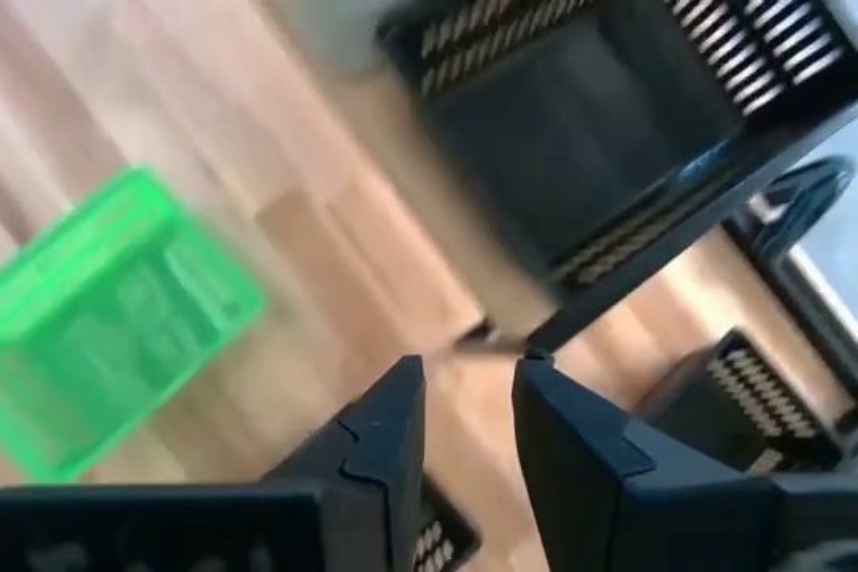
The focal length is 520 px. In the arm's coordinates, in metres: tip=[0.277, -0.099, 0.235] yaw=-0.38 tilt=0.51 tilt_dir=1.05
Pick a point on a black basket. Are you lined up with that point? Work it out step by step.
Black basket: at (620, 110)
Going straight down, the gripper lands at: (408, 366)
Offset right in the image ~ 0.083 m
Offset up in the image ~ 0.111 m
Image right, in the arm's axes = (cos(yaw), sin(yaw)) = (cos(-0.38), sin(-0.38)) = (0.929, -0.371)
Image up, in the arm's axes = (-sin(yaw), cos(yaw)) = (0.371, 0.929)
Move = offset right * image right + offset up * image up = 0.083 * (0.929, -0.371) + 0.111 * (0.371, 0.929) = (0.118, 0.072) m
Target = tip + move = (0.277, -0.099) + (0.118, 0.072) = (0.395, -0.027) m
Length of the move = sqrt(0.118**2 + 0.072**2) = 0.138 m
Lined up (within 0.02 m)? 0.138 >= 0.02, so no
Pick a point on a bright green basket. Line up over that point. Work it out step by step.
Bright green basket: at (75, 340)
Going straight down, the gripper lands at: (408, 366)
Offset right in the image ~ -0.216 m
Offset up in the image ~ 0.015 m
Image right, in the arm's axes = (cos(yaw), sin(yaw)) = (cos(-0.38), sin(-0.38)) = (0.929, -0.371)
Image up, in the arm's axes = (-sin(yaw), cos(yaw)) = (0.371, 0.929)
Move = offset right * image right + offset up * image up = -0.216 * (0.929, -0.371) + 0.015 * (0.371, 0.929) = (-0.195, 0.094) m
Target = tip + move = (0.277, -0.099) + (-0.195, 0.094) = (0.082, -0.005) m
Length of the move = sqrt((-0.195)**2 + 0.094**2) = 0.216 m
Lined up to begin with (within 0.02 m)? 0.216 >= 0.02, so no
